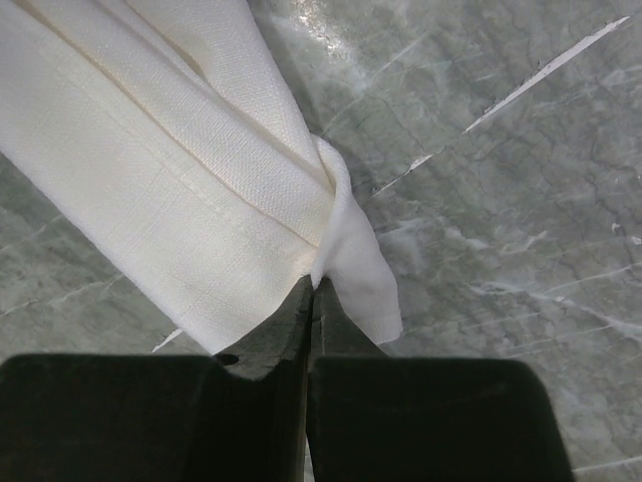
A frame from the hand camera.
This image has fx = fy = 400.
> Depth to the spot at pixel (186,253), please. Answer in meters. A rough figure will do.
0.15 m
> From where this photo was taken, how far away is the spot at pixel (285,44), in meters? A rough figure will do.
0.14 m
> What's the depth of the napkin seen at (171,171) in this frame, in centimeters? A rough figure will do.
14 cm
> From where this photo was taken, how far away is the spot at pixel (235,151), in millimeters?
135 mm
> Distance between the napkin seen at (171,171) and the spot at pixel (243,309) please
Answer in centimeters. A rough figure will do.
6 cm
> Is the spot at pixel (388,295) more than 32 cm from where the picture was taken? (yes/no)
No
